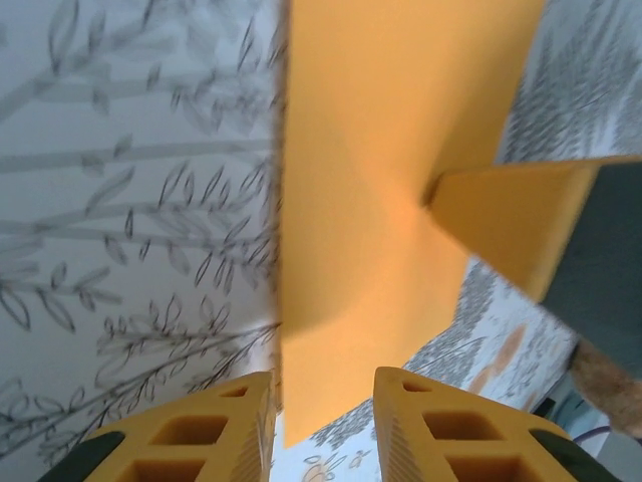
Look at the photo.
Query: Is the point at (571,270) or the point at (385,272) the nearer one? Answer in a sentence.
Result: Between the point at (571,270) and the point at (385,272), the one more in the foreground is the point at (571,270).
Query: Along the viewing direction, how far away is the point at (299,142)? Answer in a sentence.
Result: The depth of the point at (299,142) is 8.3cm.
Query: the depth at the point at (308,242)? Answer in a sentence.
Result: The point at (308,242) has a depth from the camera of 9.6cm.
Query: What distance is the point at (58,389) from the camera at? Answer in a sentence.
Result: The point at (58,389) is at a depth of 6.9cm.
